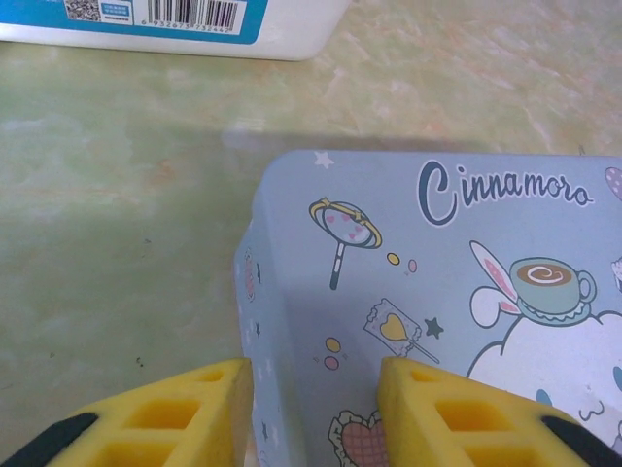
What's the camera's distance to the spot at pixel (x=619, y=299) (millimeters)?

About 128 mm.

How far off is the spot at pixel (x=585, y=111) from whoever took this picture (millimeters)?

Somewhere near 318 mm.

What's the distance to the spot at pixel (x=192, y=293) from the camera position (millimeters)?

The camera is 158 mm from the spot at pixel (x=192, y=293).

